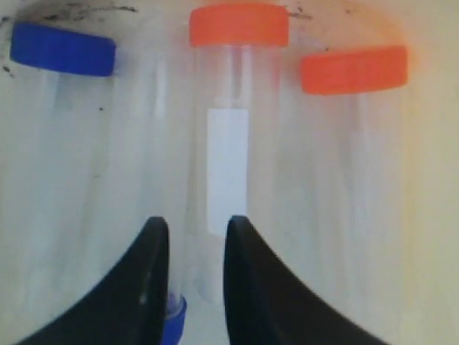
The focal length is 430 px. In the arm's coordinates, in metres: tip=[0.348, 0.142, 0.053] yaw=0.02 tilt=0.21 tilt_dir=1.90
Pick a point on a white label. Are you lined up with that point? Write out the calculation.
White label: pixel (228, 152)
Where the gripper would land: (205, 193)
Gap right in the picture ~ 0.008 m
Gap up in the picture ~ 0.017 m
Picture right, in the arm's axes = (cos(yaw), sin(yaw)) = (cos(0.02), sin(0.02)) = (1.000, 0.020)
Picture up, in the arm's axes = (-sin(yaw), cos(yaw)) = (-0.020, 1.000)
Move = gap right * picture right + gap up * picture up = 0.008 * (1.000, 0.020) + 0.017 * (-0.020, 1.000) = (0.008, 0.017) m
New position = tip + move = (0.348, 0.142) + (0.008, 0.017) = (0.356, 0.159) m
Length of the move = sqrt(0.008**2 + 0.017**2) = 0.019 m
Lined up (within 0.02 m)? 0.019 < 0.02, so yes
